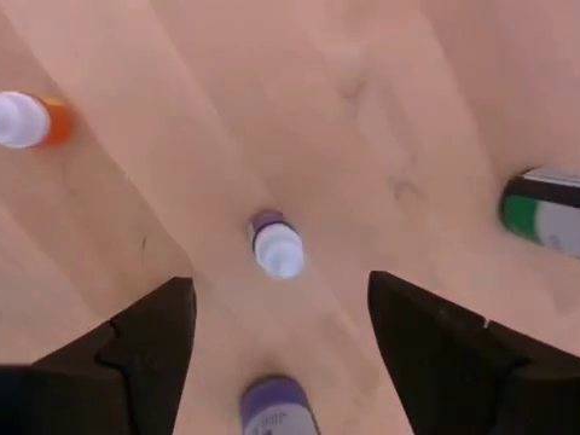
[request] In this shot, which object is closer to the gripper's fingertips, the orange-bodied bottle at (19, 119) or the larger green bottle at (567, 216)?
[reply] The orange-bodied bottle
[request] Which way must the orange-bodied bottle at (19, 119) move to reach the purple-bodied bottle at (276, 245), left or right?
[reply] Right
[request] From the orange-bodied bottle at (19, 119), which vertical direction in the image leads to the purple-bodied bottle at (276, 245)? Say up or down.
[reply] Down
